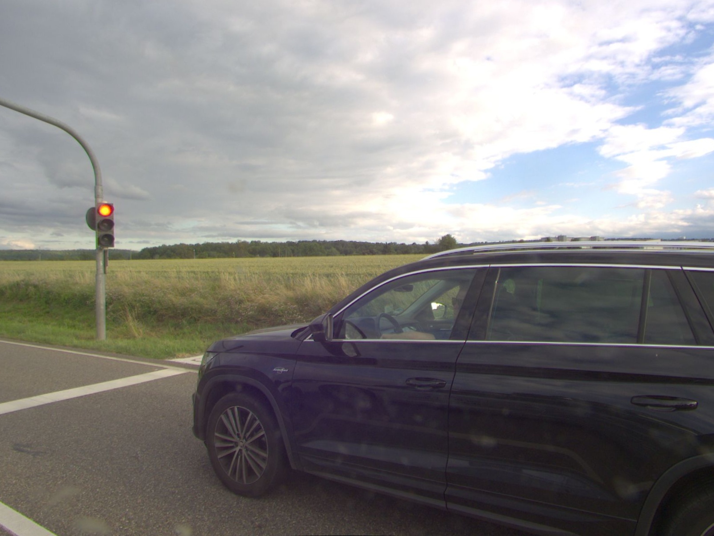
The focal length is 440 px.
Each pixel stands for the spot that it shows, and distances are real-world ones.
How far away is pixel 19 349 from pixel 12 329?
436 centimetres

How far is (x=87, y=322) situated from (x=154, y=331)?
402cm

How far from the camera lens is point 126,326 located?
14.5m

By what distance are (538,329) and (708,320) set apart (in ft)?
2.25

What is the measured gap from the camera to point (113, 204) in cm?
1127

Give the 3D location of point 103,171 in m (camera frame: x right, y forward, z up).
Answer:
(-6.74, 11.46, 2.46)

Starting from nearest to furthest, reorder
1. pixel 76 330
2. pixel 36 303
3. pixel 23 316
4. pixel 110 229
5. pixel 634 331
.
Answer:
pixel 634 331 → pixel 110 229 → pixel 76 330 → pixel 23 316 → pixel 36 303

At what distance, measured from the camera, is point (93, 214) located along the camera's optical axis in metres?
11.3

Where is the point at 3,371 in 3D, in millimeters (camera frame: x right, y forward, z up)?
(-5835, 6997, -1648)

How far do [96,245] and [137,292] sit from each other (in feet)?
15.1

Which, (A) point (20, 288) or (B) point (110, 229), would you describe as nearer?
(B) point (110, 229)

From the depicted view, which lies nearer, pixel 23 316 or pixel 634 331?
pixel 634 331

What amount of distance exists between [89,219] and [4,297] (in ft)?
48.8

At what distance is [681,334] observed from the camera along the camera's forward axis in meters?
1.97

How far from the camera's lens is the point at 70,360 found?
7984mm

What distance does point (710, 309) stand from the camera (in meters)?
1.91

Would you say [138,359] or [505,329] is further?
[138,359]

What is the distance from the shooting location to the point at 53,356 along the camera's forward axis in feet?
27.7

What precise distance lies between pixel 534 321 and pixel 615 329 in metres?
0.36

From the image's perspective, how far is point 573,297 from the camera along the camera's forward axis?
2237 millimetres

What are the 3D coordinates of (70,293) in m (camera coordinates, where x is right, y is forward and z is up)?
(-12.56, 18.73, -1.06)

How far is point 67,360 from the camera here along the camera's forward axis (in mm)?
8046

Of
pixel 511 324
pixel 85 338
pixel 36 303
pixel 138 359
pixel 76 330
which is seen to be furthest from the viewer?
pixel 36 303
